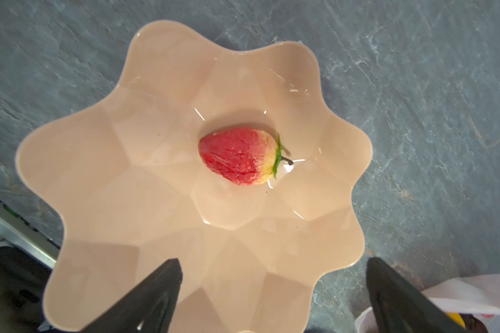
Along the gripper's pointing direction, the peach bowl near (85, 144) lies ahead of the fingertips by 6.0 centimeters.
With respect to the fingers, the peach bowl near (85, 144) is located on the left.
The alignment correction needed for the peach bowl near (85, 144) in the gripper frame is 12.4 centimeters to the left and 4.1 centimeters up.
